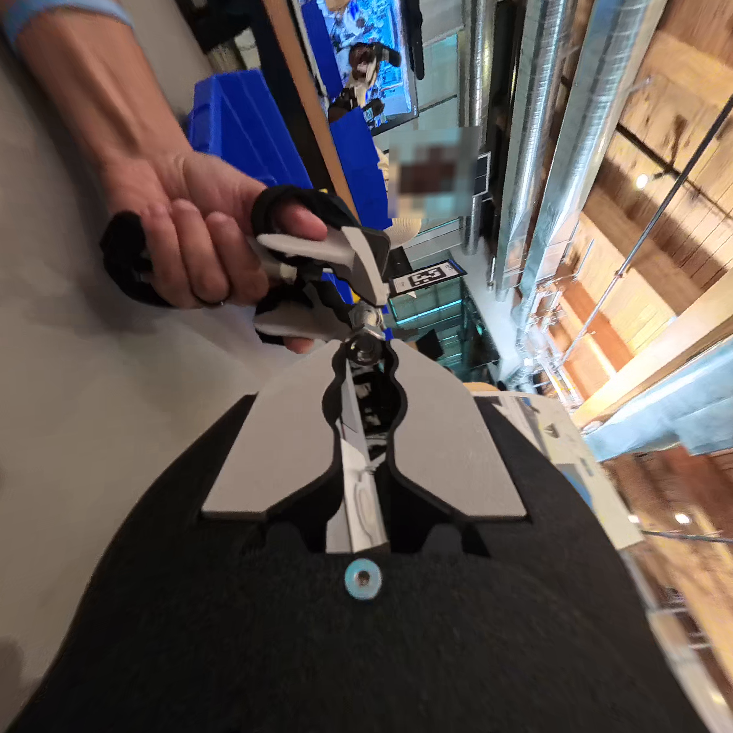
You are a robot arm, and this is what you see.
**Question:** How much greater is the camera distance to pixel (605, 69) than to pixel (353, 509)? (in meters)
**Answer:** It's 1.68 m deeper.

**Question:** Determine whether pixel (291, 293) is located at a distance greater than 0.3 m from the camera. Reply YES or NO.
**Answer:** NO

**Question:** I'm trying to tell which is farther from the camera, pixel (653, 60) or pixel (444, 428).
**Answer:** Pixel (653, 60) lies farther out.

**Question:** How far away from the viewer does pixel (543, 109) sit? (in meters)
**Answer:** That's 2.95 m.

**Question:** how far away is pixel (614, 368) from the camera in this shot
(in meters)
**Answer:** Roughly 3.73 m.

